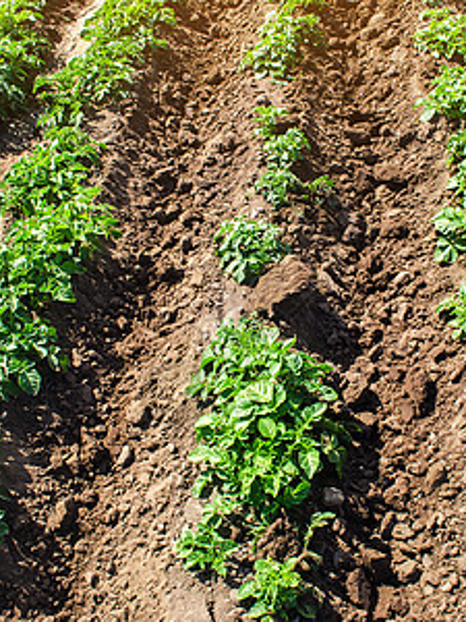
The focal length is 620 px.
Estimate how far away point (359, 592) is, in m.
3.73
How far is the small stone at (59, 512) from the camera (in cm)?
423.8
